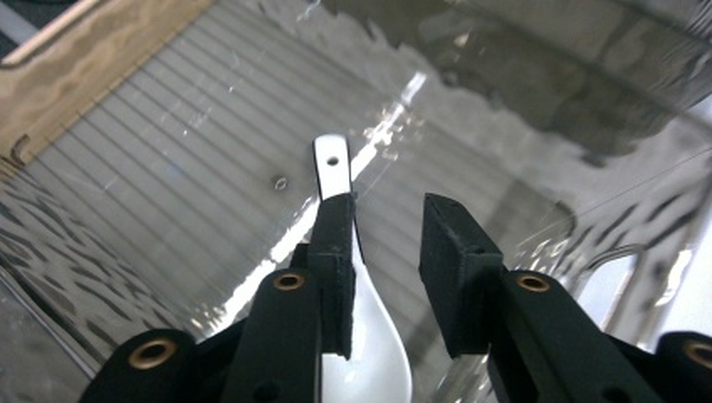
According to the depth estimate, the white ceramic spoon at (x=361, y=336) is 141 millimeters from the camera.
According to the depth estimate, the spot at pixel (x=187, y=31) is 214 millimeters from the camera.
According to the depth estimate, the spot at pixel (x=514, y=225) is 175 millimeters from the camera.
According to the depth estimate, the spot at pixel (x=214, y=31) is 213 millimeters from the camera.
